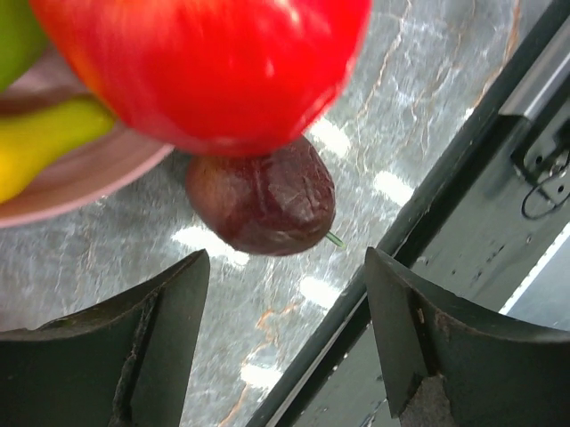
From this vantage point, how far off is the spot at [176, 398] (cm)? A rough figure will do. It's 11 centimetres away.
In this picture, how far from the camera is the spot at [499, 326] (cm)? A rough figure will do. About 7 centimetres.
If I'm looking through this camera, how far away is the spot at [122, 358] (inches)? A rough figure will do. Roughly 3 inches.
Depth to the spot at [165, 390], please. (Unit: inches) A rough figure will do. 4 inches or so.
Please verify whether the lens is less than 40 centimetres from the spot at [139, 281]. yep
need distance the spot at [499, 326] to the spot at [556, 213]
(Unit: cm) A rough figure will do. Roughly 26 centimetres in a straight line.
